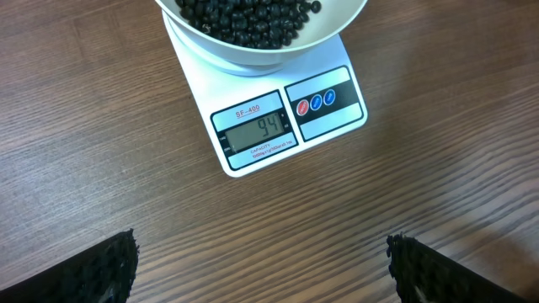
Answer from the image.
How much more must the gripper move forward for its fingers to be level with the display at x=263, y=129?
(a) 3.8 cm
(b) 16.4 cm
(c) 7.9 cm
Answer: b
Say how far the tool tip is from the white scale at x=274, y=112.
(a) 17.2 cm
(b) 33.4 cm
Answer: a
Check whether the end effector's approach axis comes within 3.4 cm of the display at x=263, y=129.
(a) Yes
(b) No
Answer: a
